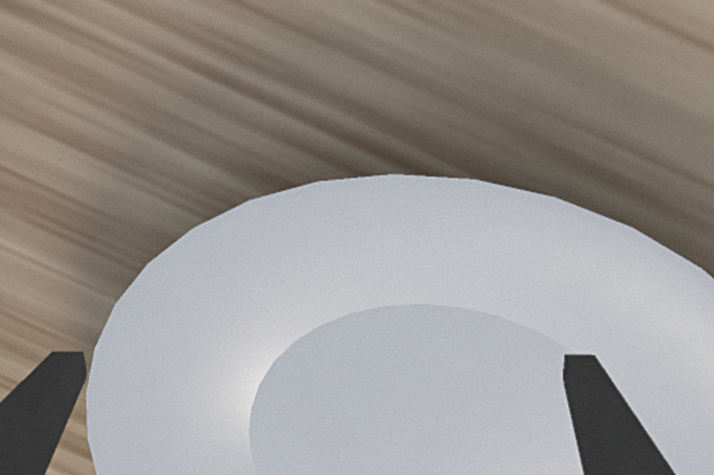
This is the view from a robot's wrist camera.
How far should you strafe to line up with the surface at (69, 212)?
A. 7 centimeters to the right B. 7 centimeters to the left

B.

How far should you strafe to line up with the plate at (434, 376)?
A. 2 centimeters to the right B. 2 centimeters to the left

A.

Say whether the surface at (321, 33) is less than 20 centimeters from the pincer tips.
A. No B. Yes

B.

